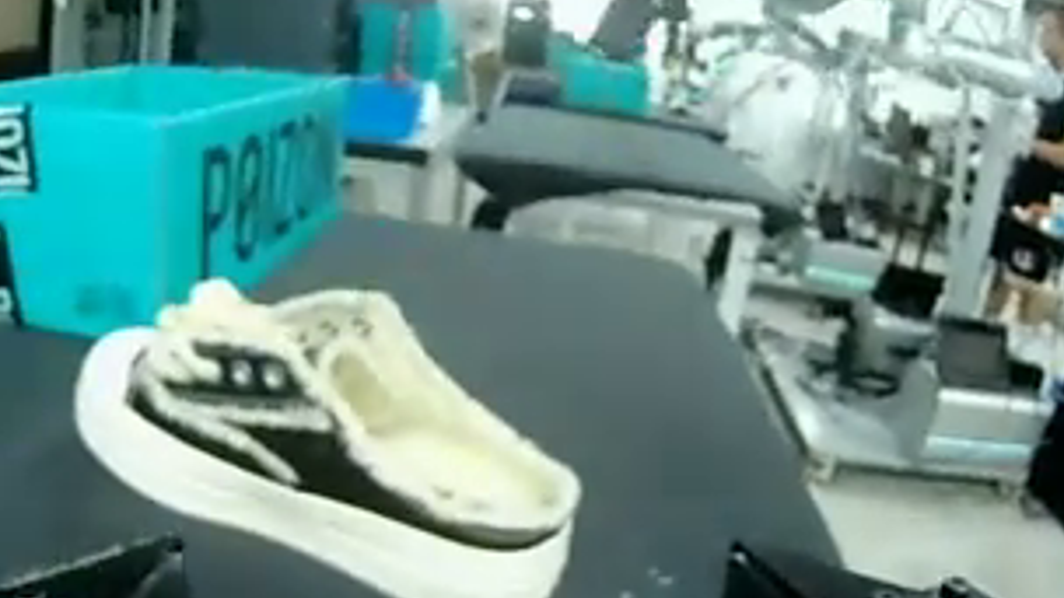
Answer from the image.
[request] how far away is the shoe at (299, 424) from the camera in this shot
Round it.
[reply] 28 centimetres
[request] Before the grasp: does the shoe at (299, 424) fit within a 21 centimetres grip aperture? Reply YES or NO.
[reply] YES
